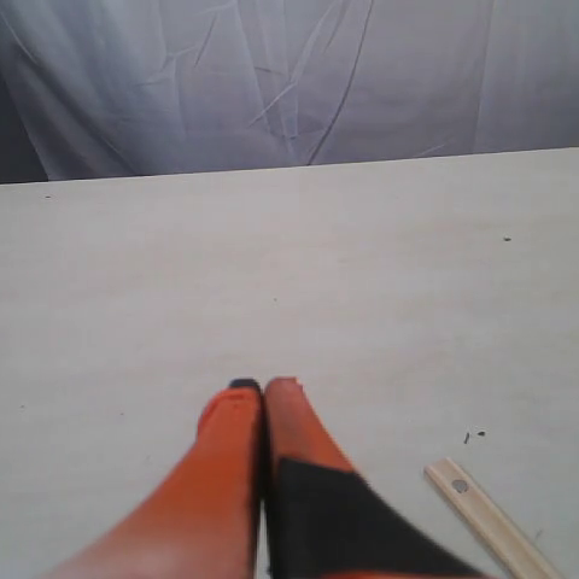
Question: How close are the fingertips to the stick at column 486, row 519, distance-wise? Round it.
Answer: The stick at column 486, row 519 is 23cm away.

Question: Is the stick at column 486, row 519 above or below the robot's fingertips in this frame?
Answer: The stick at column 486, row 519 appears below the robot's fingertips in the frame.

